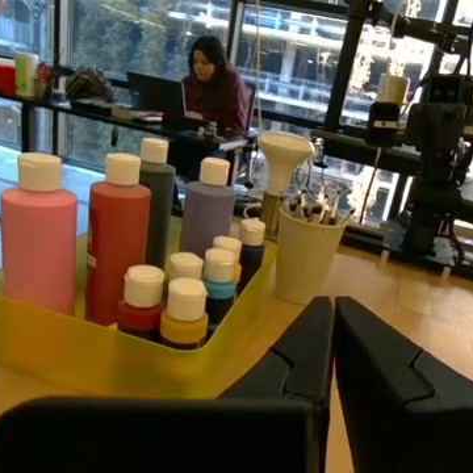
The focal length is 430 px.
After swapping the cup with the tall pink bottle at (37, 204), is the cup on the right or left side of the tall pink bottle at (37, 204), as seen by the camera?
left
If a tool must reach the tall pink bottle at (37, 204) from the side not facing the cup, is that right or left, from the camera's view?
left
If the camera wanted to lean toward the yellow tray at (66, 350), which way would it lean, left or right?
left
If the true camera distance of the tall pink bottle at (37, 204) were mistakenly recorded as the distance of the cup, would the recorded value for the cup be too low or too high?
too low
To move the yellow tray at (66, 350) toward the middle of the image, do I slide it left or right?
right
